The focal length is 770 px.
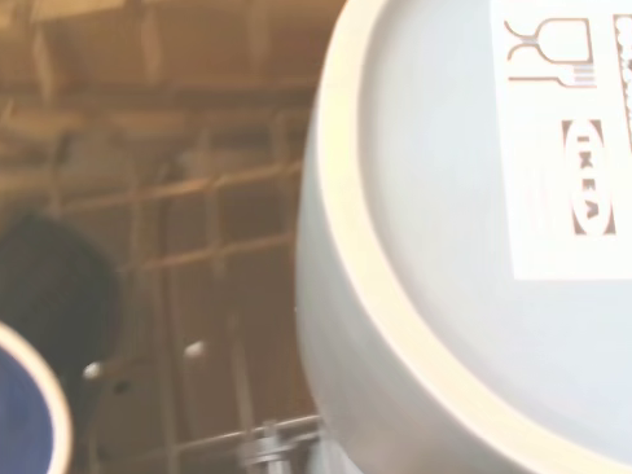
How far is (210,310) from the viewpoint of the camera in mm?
348

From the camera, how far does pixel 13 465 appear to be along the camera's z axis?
249 mm

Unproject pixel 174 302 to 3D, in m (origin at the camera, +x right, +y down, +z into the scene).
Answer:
(-0.062, 0.029, 0.347)

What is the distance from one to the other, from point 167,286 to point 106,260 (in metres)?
0.029

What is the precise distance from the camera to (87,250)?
320 mm

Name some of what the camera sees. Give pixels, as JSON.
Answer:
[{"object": "gray mug", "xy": [556, 222]}]

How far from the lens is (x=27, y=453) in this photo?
247mm

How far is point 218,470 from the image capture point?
344 mm

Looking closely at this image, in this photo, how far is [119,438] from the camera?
34.5 centimetres

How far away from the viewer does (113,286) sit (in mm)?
328

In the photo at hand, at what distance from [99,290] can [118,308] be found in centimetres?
2.0

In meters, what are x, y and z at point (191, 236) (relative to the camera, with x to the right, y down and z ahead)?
(-0.055, 0.000, 0.349)

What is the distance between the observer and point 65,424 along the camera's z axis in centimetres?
24.0
